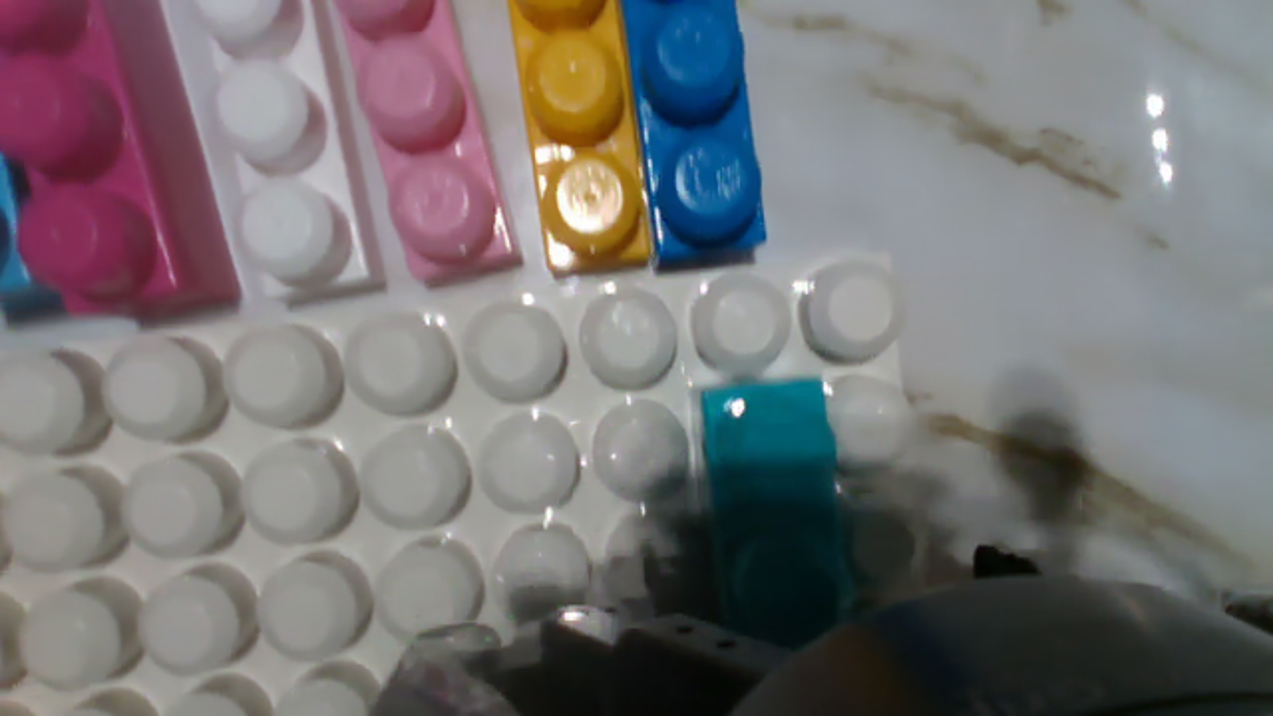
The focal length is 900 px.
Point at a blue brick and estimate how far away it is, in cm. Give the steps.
Location: (683, 32)
Edges: (641, 135), (750, 120)
Size in the image = sqrt((750 - 641)**2 + (135 - 120)**2) = 110 px
True size ~ 2.9 cm
Depth = focal length * true size / size in the image = 900 * 2.9 / 110 = 23.7 cm
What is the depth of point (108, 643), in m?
0.243
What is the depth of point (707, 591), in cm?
25.9
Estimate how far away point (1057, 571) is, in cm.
29.0
